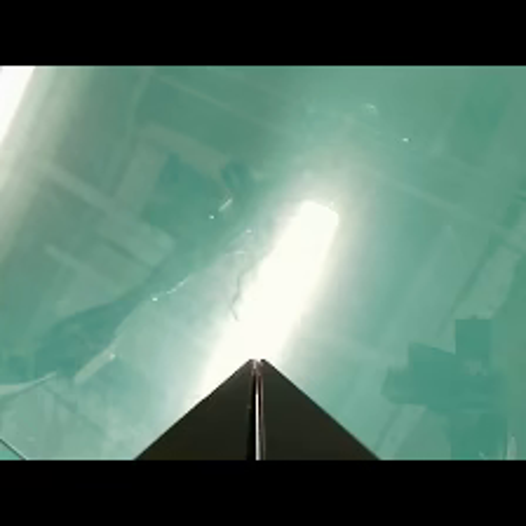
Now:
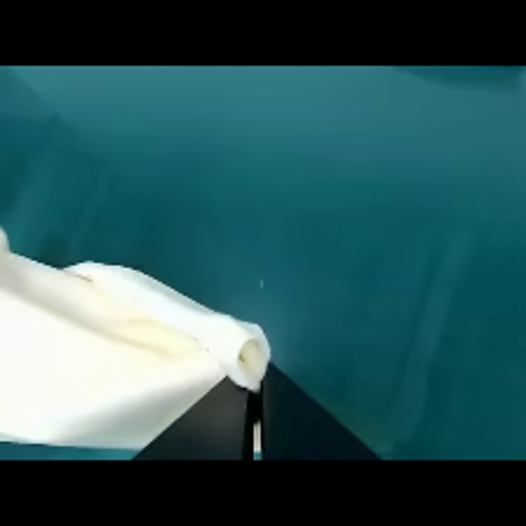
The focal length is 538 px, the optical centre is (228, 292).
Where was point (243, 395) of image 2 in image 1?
on the gripper
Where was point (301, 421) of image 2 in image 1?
on the gripper
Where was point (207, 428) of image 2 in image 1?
on the gripper
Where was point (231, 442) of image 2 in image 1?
on the gripper
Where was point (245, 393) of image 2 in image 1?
on the gripper
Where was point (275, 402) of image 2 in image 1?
on the gripper
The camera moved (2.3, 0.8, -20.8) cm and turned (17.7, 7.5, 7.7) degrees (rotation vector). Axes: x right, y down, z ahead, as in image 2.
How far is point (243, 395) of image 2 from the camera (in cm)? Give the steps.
Same point in image 1: it moves with the camera, so can't triangulate
Depth by eye ≈ 13.7 cm
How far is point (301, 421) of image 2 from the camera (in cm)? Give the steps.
Same point in image 1: it moves with the camera, so can't triangulate
Depth by eye ≈ 12.1 cm
